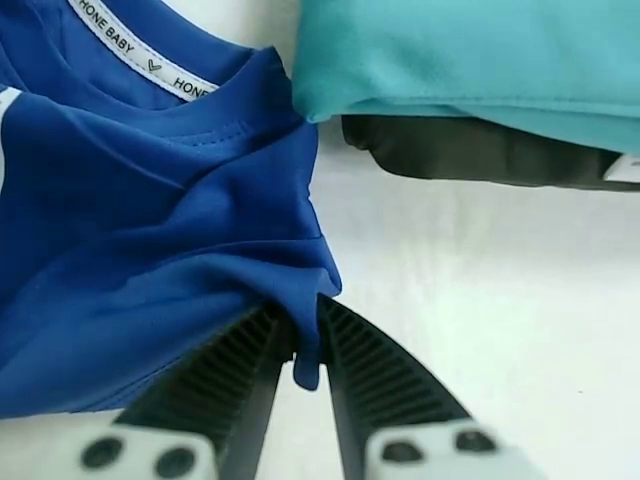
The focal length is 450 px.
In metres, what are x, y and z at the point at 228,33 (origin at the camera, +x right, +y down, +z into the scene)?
(-0.040, -0.081, 0.178)

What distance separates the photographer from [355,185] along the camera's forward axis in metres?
0.176

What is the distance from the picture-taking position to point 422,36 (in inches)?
4.29

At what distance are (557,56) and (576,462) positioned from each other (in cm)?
15.1

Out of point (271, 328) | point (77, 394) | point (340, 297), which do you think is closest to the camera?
point (271, 328)

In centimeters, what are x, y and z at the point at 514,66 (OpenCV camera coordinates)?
(4.4, -4.2, 10.8)

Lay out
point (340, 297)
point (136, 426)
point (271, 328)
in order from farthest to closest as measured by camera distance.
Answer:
point (340, 297), point (271, 328), point (136, 426)

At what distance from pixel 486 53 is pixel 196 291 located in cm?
10.7

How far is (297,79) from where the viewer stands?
123 mm

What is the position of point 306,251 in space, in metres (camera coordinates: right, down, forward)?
(-0.008, 0.004, 0.149)

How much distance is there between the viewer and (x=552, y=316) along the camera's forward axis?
177 millimetres

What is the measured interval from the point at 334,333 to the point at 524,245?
3.94 inches

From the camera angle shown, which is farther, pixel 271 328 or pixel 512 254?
pixel 512 254

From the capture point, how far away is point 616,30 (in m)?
0.109

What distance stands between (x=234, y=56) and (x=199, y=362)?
11.7 cm

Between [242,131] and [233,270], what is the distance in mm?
53

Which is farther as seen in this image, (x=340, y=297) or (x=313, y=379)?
(x=340, y=297)

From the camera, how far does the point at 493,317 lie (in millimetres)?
176

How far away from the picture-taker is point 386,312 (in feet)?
0.568

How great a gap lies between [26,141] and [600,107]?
166mm

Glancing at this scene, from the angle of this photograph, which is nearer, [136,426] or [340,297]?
[136,426]

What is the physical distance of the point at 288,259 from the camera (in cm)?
15.0

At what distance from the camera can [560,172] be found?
143mm
